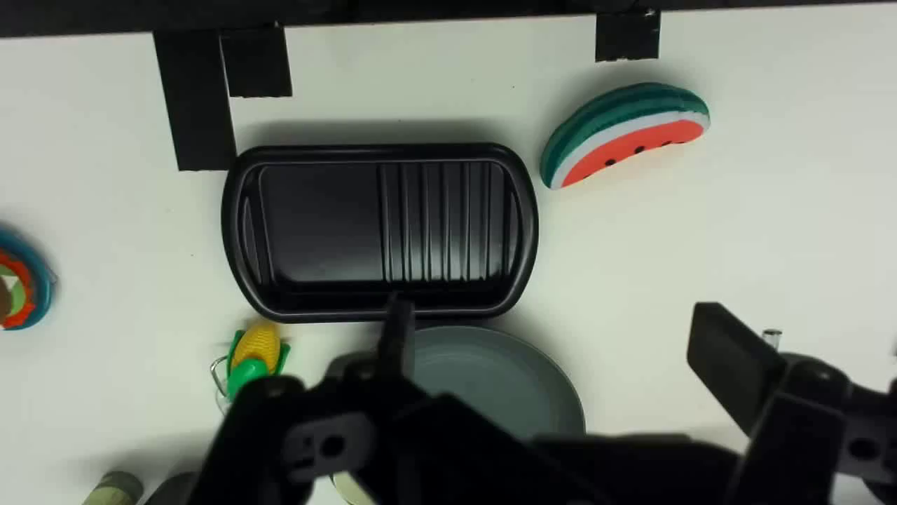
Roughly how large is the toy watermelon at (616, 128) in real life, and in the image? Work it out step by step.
True size ≈ 12.3 cm
Opposite edges: (542, 155), (699, 98)
Size in the image = √((699 - 542)² + (155 - 98)²) = 167 px
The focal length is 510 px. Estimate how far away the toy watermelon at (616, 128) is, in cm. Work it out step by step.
Distance = focal length × true size / size in the image = 510 × 12.3 / 167 = 37.6 cm
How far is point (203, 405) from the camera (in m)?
0.508
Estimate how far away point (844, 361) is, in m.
0.510
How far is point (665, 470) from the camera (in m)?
0.088
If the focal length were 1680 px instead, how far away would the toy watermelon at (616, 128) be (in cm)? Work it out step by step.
Distance = focal length × true size / size in the image = 1680 × 12.3 / 167 = 123.7 cm
